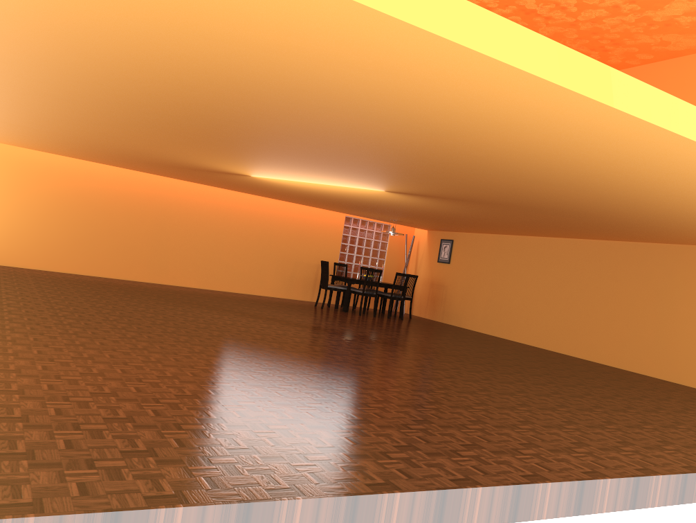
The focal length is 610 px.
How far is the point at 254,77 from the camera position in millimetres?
3201

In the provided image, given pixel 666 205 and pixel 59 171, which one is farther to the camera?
pixel 59 171

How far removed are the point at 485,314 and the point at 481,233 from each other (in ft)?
4.70

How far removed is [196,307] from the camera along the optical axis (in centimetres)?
755

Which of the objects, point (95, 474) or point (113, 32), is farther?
point (113, 32)

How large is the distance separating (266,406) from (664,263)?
21.3ft

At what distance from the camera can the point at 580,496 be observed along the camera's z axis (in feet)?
9.44

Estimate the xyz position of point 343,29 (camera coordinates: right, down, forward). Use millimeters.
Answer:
(-17, -888, 2352)

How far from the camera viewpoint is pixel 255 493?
6.93ft

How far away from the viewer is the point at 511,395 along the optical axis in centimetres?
484

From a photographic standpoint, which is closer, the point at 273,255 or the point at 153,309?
the point at 153,309

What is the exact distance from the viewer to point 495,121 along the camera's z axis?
10.9 feet

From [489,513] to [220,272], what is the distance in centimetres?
856

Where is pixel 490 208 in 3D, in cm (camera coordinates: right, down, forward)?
(166, -61, 718)

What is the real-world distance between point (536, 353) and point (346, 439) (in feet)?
20.2

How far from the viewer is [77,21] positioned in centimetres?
275

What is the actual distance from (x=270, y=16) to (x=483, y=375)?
420 cm

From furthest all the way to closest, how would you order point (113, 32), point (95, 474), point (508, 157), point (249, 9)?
point (508, 157)
point (113, 32)
point (249, 9)
point (95, 474)

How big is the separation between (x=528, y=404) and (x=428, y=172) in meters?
2.08

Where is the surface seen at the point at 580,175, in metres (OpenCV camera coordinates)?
(1.68, -0.62, 4.42)

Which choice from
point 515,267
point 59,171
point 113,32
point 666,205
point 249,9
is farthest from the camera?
point 515,267

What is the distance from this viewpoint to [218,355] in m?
4.59

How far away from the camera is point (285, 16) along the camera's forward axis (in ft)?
7.58
